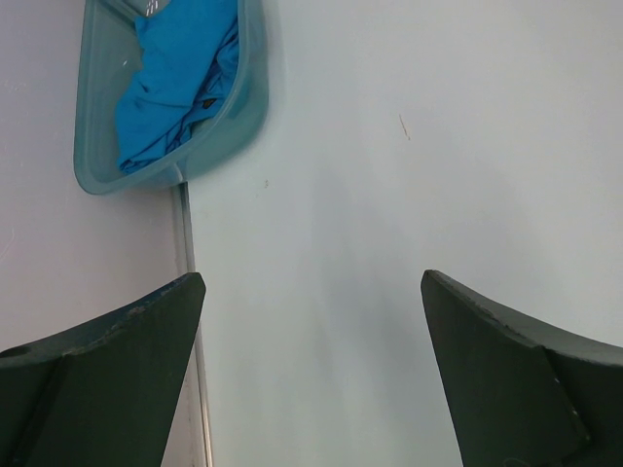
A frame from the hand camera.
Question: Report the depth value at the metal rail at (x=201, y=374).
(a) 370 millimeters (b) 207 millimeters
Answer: a

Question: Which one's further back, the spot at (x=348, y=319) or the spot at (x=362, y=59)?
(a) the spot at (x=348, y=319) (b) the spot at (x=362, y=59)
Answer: b

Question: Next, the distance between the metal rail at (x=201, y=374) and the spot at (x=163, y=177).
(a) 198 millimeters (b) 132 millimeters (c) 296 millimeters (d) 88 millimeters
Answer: a

